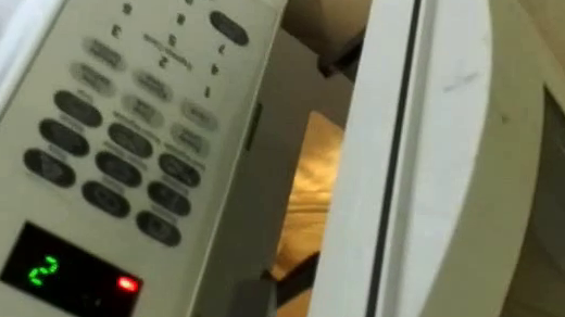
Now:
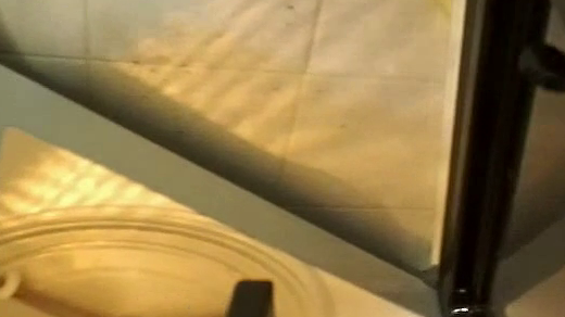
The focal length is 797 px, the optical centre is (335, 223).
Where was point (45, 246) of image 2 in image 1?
[310, 223]
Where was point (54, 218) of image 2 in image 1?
[328, 200]
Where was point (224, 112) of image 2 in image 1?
hidden
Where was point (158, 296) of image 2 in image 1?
hidden
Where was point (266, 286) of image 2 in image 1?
moved
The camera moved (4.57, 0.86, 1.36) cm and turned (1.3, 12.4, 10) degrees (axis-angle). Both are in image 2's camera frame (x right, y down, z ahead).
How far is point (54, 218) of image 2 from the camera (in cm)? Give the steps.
In image 1: (328, 200)
Lens distortion: small
Without the rotation = (328, 200) rotated by (-1.3, -12.4, -10) degrees = (151, 235)
Parallax in x = 151 - 54 = 97 px
Pixels from centre = 151 - 335 = -184 px
Depth = (focal length · move right - pixels from centre · move ahead) / parallax = (797 · 4.57 - (-184) · 1.36) / 97 = (3642.29 - (-250.24)) / 97 = 3892.53 / 97 = 40.1 cm
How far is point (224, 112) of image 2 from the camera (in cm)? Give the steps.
In image 1: hidden, so can't triangulate
Depth by eye ≈ 42.9 cm
